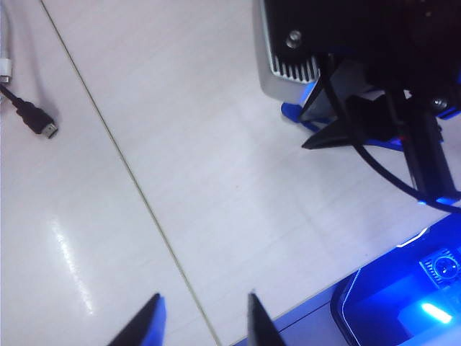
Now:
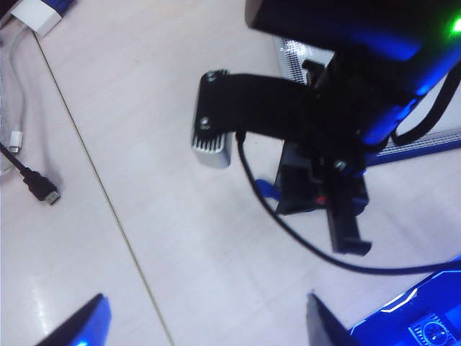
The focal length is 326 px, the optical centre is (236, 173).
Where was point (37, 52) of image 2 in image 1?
out of view
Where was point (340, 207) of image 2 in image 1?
moved
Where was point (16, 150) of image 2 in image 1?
[6, 80]
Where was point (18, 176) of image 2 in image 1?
[11, 108]
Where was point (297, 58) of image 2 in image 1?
out of view
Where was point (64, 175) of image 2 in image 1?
[60, 106]
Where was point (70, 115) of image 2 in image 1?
[61, 38]
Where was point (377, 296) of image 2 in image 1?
[404, 230]
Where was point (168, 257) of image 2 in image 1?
[177, 192]
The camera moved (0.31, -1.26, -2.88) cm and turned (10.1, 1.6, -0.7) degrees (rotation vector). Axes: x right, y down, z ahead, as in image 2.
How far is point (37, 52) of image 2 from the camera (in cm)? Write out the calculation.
In image 1: out of view, so can't triangulate
Depth by eye ≈ 42.1 cm
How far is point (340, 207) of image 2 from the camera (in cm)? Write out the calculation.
In image 1: it moved, so can't triangulate
Depth by eye ≈ 19.0 cm
